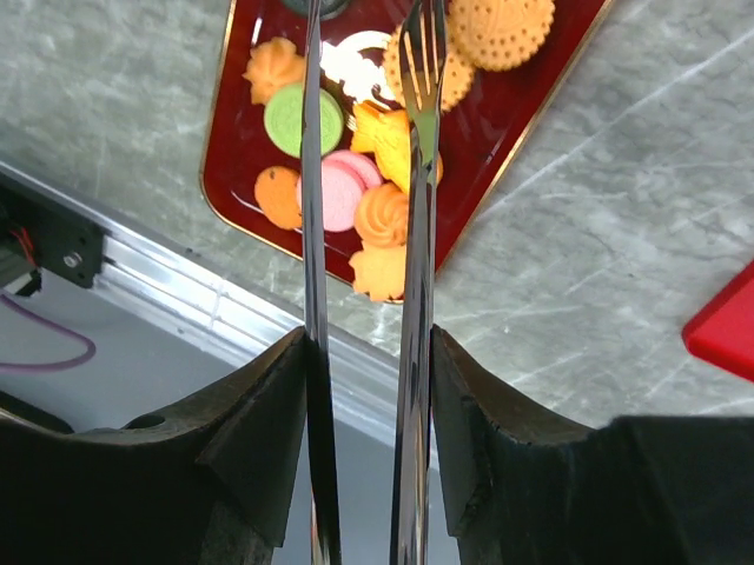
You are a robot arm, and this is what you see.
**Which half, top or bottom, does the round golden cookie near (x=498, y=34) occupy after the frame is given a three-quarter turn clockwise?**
top

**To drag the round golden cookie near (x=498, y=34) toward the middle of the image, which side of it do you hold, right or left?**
left

